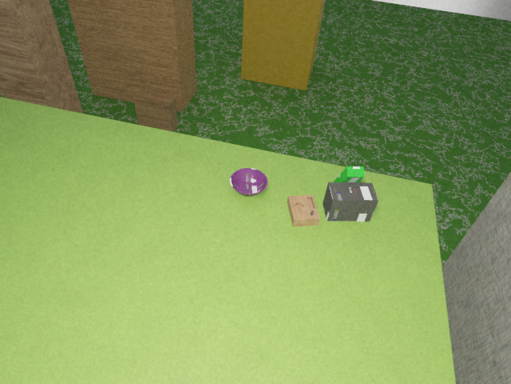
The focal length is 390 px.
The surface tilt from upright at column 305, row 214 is 89 degrees.
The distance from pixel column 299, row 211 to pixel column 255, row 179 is 16.6 cm.
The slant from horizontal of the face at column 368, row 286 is 0 degrees.
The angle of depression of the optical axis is 45 degrees.
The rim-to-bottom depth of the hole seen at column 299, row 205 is 0.7 cm.
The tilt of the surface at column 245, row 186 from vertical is 89 degrees.
